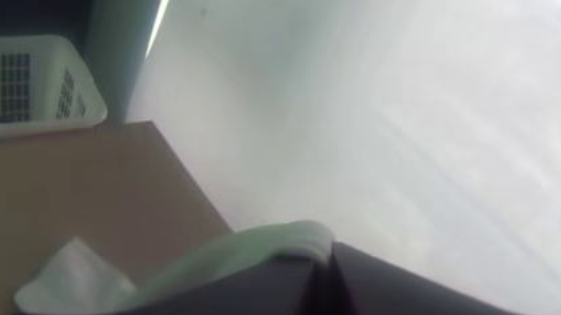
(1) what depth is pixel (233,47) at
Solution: 99.2 centimetres
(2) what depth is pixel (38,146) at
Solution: 73.0 centimetres
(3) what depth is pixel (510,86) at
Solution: 60.4 centimetres
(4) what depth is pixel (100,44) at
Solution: 155.8 centimetres
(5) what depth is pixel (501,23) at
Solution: 59.2 centimetres
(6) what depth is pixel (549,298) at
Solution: 60.6 centimetres
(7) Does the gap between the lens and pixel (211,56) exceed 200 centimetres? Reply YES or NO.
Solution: NO
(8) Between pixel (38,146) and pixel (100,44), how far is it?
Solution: 94.5 centimetres
